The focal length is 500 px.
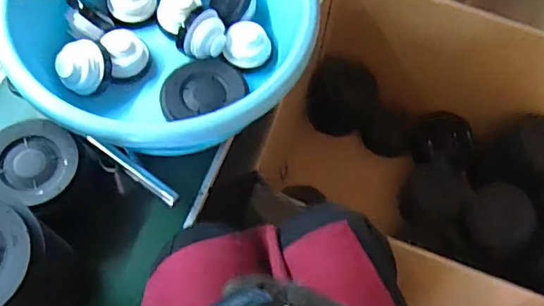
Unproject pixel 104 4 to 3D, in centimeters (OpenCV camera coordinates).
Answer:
(-23.0, -20.3, 68.4)

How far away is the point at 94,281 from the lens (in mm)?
584

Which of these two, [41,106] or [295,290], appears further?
[41,106]

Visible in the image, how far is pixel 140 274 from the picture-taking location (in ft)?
1.966

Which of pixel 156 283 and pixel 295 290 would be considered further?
pixel 156 283

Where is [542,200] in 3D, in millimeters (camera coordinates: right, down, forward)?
(538, 95, 995)

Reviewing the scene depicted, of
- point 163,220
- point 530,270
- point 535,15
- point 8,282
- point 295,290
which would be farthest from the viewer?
point 535,15

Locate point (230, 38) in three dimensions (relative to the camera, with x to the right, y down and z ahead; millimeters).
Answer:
(-56, -155, 679)

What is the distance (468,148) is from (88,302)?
81.9 cm

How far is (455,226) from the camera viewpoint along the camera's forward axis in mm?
1055

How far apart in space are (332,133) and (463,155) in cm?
27.8

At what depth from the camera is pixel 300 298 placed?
0.990 ft

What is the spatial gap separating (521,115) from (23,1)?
899 mm

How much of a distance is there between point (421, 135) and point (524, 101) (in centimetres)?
20.4

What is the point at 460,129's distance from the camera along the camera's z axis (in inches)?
41.31

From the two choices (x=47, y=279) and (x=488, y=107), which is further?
(x=488, y=107)

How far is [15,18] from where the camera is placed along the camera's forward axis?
1.832 ft

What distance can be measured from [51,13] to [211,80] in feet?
0.700

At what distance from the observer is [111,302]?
0.578 meters

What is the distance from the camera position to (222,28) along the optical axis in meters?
0.669

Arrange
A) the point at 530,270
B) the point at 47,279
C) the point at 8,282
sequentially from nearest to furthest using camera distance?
the point at 8,282 → the point at 47,279 → the point at 530,270

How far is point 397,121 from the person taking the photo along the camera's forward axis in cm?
106.1

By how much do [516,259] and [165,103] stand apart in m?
0.729
